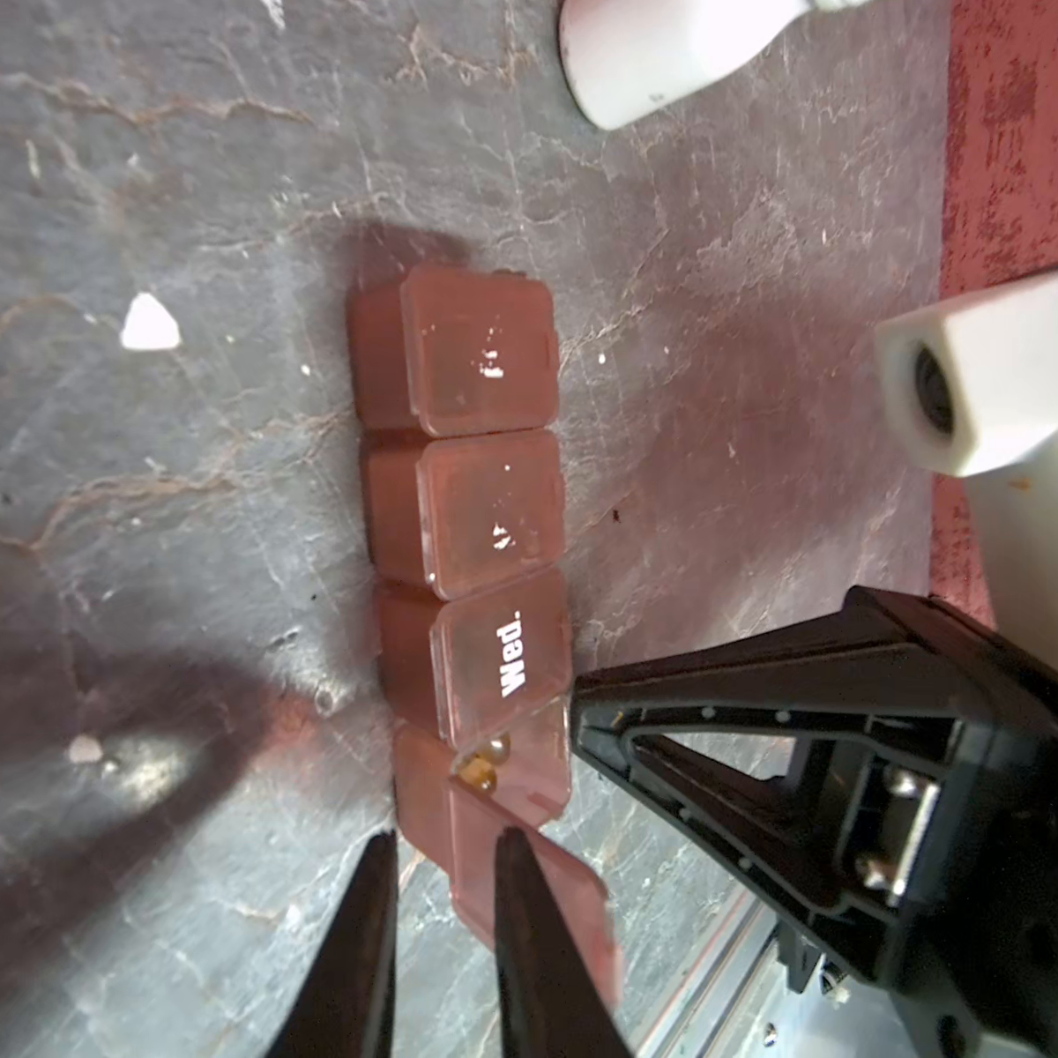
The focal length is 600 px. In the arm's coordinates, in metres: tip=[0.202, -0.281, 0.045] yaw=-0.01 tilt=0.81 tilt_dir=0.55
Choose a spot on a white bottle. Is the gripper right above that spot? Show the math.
White bottle: at (644, 53)
Spot straight below the gripper: (318, 782)
Gap right in the picture ≈ 0.078 m
Gap up in the picture ≈ 0.154 m
Picture right, in the arm's axes = (cos(yaw), sin(yaw)) = (cos(-0.01), sin(-0.01)) = (1.000, -0.010)
Picture up, in the arm's axes = (-sin(yaw), cos(yaw)) = (0.010, 1.000)
Move = gap right × picture right + gap up × picture up = 0.078 × (1.000, -0.010) + 0.154 × (0.010, 1.000) = (0.080, 0.153) m
Target = tip + move = (0.202, -0.281) + (0.080, 0.153) = (0.282, -0.128) m
Distance to move = √(0.080² + 0.153²) = 0.173 m
Lined up (within 0.02 m)? 0.173 ≥ 0.02, so no
